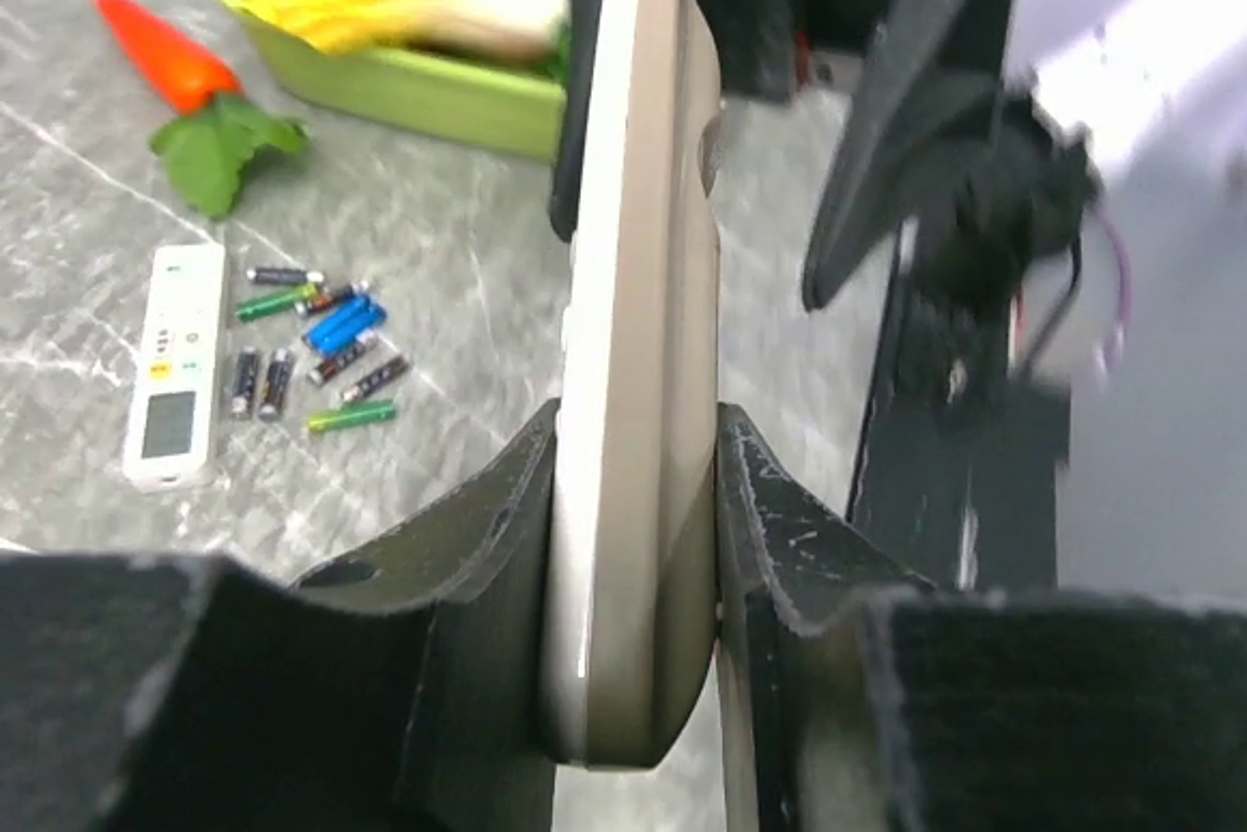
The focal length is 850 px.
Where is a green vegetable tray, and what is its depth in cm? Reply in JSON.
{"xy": [499, 110], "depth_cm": 55.1}
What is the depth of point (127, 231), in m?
0.500
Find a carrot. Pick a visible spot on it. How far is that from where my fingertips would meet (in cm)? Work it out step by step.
Where the fingertips would meet: pixel (651, 421), depth: about 14.9 cm
Carrot: pixel (175, 63), depth: about 54.7 cm
Forward = object depth - fingertip depth = 54.7 - 14.9 = 39.8 cm
Right of the fingertips: about -32.9 cm
Down from the fingertips: about -18.7 cm
Distance = sqrt(forward^2 + right^2 + down^2) = sqrt(39.8^2 + (-32.9)^2 + (-18.7)^2) = 54.9 cm
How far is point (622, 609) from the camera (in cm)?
9.9
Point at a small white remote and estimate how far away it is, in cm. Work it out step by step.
Pixel: (168, 450)
Opposite edges: (137, 363), (217, 368)
Apparent size = sqrt((217 - 137)^2 + (368 - 363)^2) = 80 px
Real size: about 3.9 cm
Depth = focal length * real size / apparent size = 850 * 3.9 / 80 = 41.4 cm
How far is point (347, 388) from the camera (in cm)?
45.5
